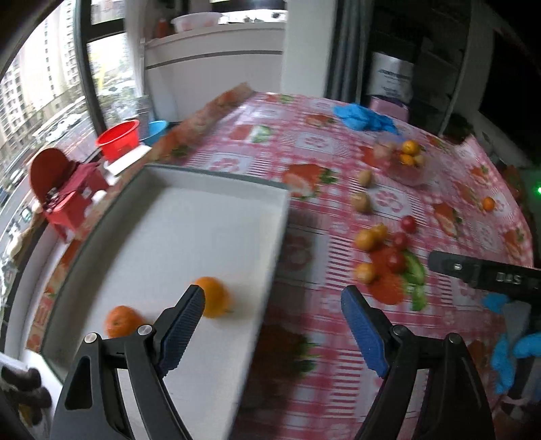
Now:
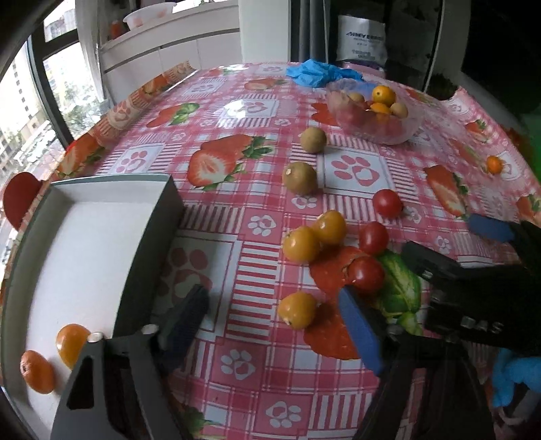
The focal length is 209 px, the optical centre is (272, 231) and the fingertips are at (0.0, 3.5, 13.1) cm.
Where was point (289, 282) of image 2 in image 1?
[358, 260]
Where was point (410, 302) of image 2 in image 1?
[419, 279]
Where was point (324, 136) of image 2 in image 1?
[371, 175]
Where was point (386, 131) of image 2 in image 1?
[409, 176]
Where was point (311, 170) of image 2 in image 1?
[368, 199]
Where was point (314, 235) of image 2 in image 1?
[373, 234]
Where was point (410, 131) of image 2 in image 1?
[426, 176]
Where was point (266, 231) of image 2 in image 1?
[342, 230]
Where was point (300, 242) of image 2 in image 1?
[367, 238]
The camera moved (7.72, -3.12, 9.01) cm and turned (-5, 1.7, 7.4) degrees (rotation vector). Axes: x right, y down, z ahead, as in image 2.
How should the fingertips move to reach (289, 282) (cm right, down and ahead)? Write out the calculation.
Match in image 1: (358, 260)
Lens distortion: too large to triangulate
Depth by eye ≈ 12.7 cm
Right of the camera = (x - centre x) · depth / focal length = (289 - 272) · 12.7 / 209 = 1.0 cm
Down from the camera = (y - centre y) · depth / focal length = (282 - 231) · 12.7 / 209 = 3.1 cm
Offset = (right, down, depth) - fingertips = (1.0, 3.1, 12.7) - (0.0, 3.5, 13.1) = (1.0, -0.4, -0.4) cm
Between the fingers? yes
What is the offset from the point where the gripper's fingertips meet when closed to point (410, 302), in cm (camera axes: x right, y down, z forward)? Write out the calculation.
Match in image 1: (419, 279)
Lens distortion: too large to triangulate
Depth by eye ≈ 11.4 cm
Right of the camera ≈ 9.4 cm
Down from the camera ≈ 4.8 cm
Offset = (right, down, depth) - fingertips = (9.4, 4.8, 11.4) - (0.0, 3.5, 13.1) = (9.4, 1.3, -1.7) cm
Between the fingers? no
